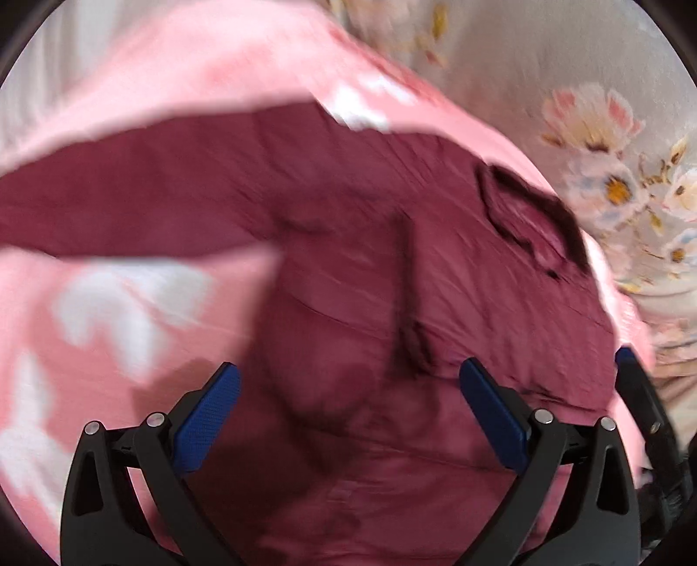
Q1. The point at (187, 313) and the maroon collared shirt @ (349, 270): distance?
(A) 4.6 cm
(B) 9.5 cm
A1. (B)

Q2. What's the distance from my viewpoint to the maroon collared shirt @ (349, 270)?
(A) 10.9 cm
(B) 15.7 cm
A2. (B)

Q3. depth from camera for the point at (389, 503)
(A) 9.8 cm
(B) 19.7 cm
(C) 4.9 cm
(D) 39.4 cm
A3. (A)

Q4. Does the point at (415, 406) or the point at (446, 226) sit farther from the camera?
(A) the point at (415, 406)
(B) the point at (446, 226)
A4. (B)

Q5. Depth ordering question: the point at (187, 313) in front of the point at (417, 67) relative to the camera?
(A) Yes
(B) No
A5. (A)

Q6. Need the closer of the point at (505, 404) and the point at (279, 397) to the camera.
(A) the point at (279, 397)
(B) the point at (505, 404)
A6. (B)

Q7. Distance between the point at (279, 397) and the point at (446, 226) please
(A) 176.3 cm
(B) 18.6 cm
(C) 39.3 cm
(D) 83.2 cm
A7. (B)

